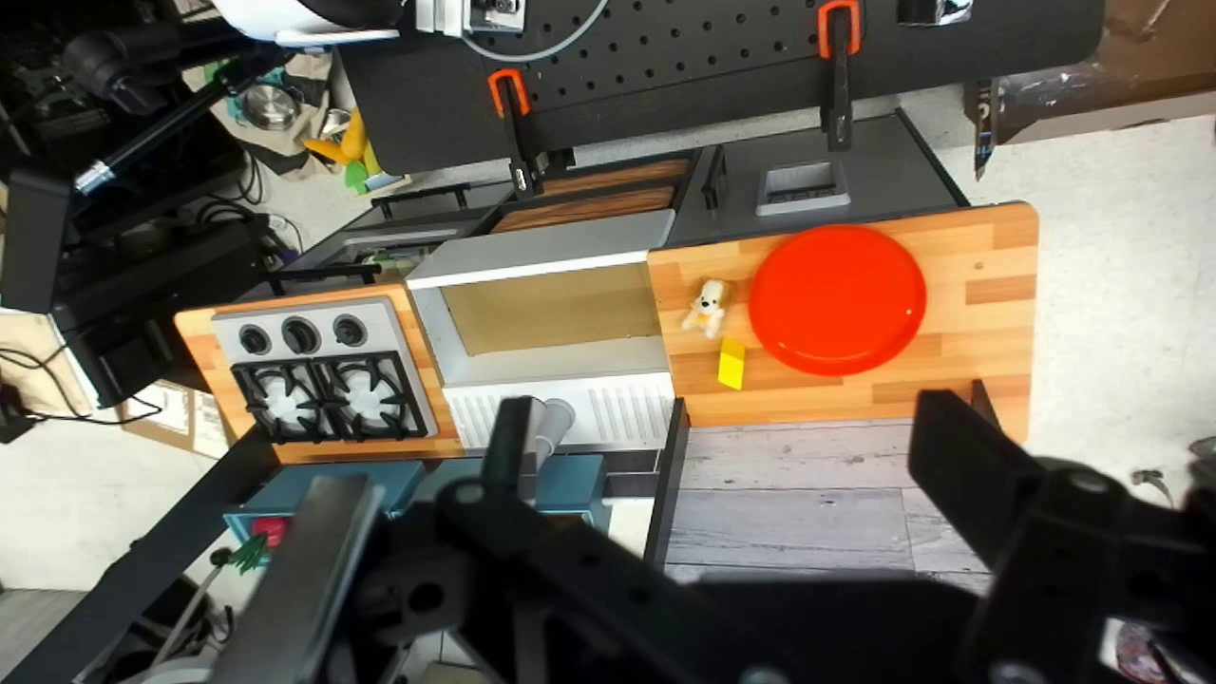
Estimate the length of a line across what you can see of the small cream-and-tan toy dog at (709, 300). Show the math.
True span ~ 5.9 cm
Edge pixels: (699, 328), (717, 280)
Apparent span = sqrt((717 - 699)**2 + (328 - 280)**2) = 51 px
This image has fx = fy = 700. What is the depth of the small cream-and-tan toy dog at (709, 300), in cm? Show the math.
Depth = focal length * true span / apparent span = 700 * 5.9 / 51 = 81.0 cm
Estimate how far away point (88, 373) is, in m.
1.40
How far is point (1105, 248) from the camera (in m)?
1.24
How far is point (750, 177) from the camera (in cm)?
98.9
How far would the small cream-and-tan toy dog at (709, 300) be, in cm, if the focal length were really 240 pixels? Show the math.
Depth = focal length * true span / apparent span = 240 * 5.9 / 51 = 27.8 cm
